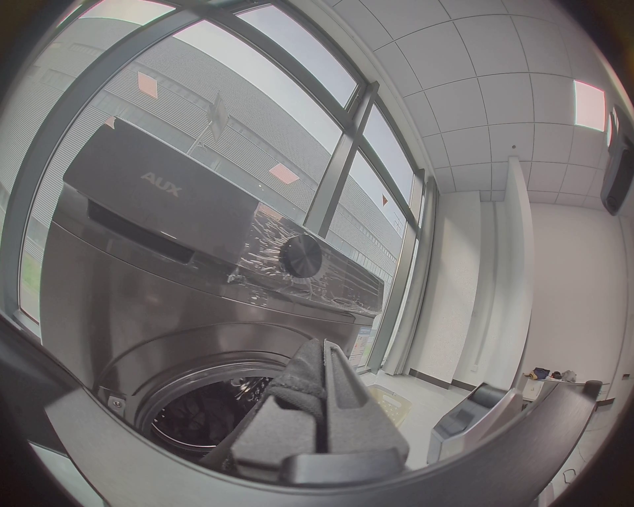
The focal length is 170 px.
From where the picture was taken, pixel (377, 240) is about 1.66 m away.
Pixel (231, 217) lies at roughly 0.18 m from the camera.
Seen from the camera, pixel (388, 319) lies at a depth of 1.86 m.
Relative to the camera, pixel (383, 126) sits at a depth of 1.58 m.
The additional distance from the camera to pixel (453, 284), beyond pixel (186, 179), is 1.71 m.
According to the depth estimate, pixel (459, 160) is 1.63 m from the camera.
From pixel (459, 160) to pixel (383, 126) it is 1.13 m.
